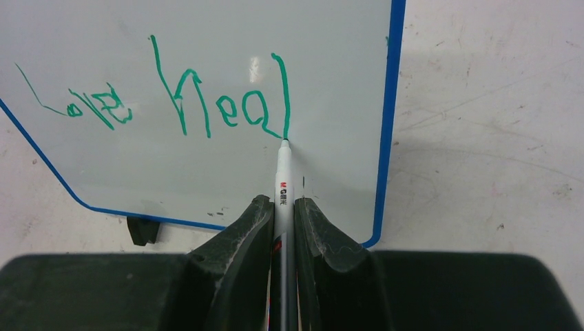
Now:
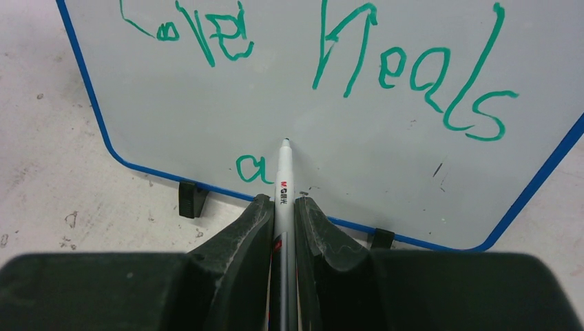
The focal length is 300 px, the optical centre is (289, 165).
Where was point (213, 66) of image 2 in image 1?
[113, 129]
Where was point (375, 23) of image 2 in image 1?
[200, 81]
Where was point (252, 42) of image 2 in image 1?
[129, 108]
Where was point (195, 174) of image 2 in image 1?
[140, 209]
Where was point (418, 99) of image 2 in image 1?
[259, 131]
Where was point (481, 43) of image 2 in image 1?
[278, 82]
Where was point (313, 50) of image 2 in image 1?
[170, 108]
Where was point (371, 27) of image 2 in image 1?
[199, 85]
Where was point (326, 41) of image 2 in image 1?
[175, 100]
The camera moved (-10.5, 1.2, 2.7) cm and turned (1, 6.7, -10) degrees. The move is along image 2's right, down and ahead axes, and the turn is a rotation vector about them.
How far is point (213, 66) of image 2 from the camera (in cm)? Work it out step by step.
In image 1: (113, 129)
Lens distortion: small
Corrected for the turn = (113, 129) rotated by (-1, -6.7, 10) degrees = (72, 96)
Disparity in x = 72 − 213 = -141 px
Pixels from centre = 72 − 289 = -217 px
Depth = (focal length × move right − pixels from centre × move ahead) / disparity = (300 × (-10.5) − (-217) × 2.7) / (-141) = (-3150 − (-585.9)) / (-141) = -2564.1 / (-141) = 18.2 cm
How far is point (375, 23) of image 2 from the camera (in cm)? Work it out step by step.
In image 1: (200, 81)
Lens distortion: small
Corrected for the turn = (200, 81) rotated by (-1, -6.7, 10) degrees = (177, 66)
Disparity in x = 177 − 375 = -198 px
Pixels from centre = 177 − 289 = -112 px
Depth = (focal length × move right − pixels from centre × move ahead) / disparity = (300 × (-10.5) − (-112) × 2.7) / (-198) = (-3150 − (-302.4)) / (-198) = -2847.6 / (-198) = 14.4 cm
